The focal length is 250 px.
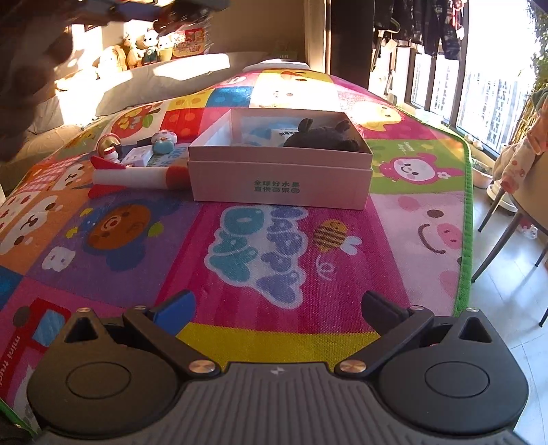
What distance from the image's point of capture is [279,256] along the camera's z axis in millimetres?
222

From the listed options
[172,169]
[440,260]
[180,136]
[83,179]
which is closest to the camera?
[440,260]

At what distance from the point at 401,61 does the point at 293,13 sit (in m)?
2.854

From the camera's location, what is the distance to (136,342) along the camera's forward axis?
0.069m

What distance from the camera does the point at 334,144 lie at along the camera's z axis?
26.8 cm

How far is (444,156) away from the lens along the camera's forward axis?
14.25 inches

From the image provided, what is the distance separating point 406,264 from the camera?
21.0cm

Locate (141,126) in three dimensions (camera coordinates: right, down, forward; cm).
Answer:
(-31.6, -24.0, 49.9)

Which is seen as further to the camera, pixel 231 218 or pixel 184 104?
pixel 184 104

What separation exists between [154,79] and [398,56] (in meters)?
3.612

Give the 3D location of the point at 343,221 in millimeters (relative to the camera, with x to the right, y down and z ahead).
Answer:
(69, -9, 262)

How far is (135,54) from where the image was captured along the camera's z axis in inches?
50.24

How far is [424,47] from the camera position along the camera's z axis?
1.260 metres

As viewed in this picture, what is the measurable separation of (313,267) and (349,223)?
75mm

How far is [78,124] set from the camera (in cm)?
118.4

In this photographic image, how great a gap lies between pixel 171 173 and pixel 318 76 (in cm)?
52.5

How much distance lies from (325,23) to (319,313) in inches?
48.55

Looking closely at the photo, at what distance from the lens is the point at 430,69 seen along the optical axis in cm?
244.4

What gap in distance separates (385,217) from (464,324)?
0.703ft

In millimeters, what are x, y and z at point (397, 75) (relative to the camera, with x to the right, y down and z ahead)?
(1869, -2418, 3151)

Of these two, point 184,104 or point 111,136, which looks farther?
point 184,104

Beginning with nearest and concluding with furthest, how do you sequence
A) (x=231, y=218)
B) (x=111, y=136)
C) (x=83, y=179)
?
(x=231, y=218)
(x=83, y=179)
(x=111, y=136)

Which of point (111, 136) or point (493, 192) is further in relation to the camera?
point (493, 192)
